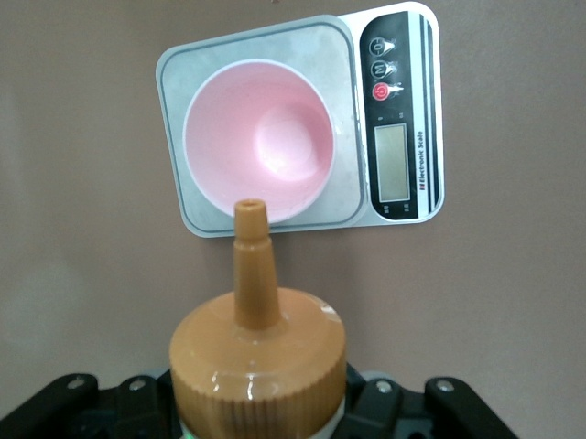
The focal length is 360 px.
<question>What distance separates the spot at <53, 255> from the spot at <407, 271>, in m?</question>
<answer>0.351</answer>
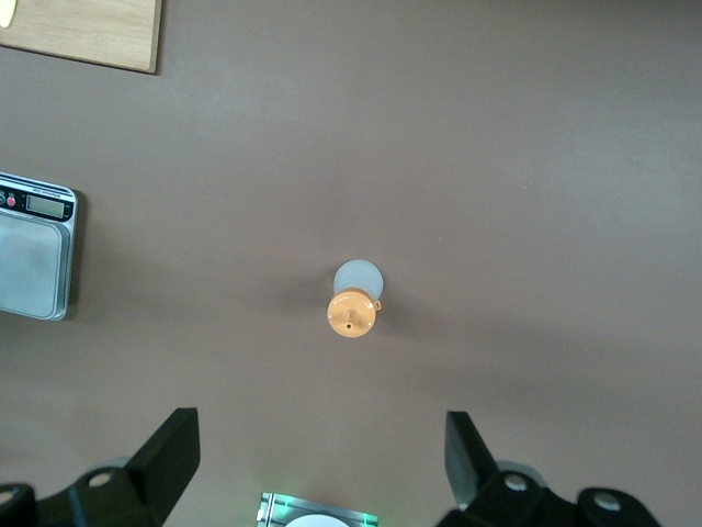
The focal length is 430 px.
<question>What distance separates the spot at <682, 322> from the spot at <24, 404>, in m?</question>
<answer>1.027</answer>
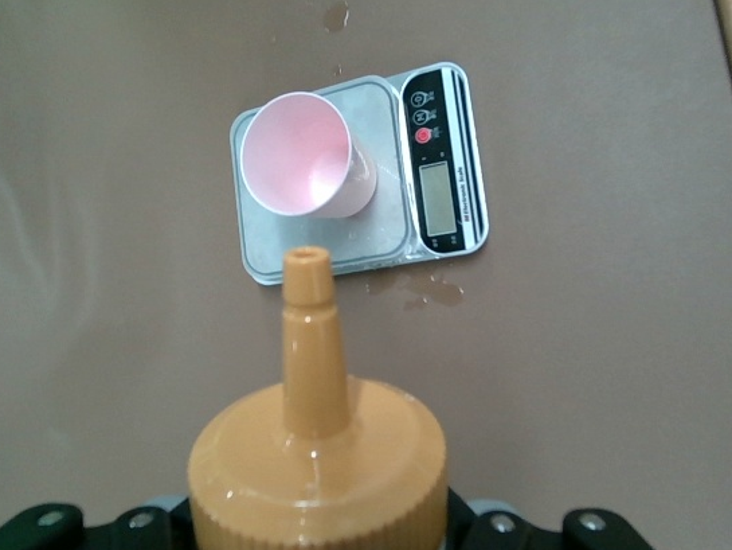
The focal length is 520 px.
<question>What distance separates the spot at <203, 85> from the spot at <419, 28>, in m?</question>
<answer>0.212</answer>
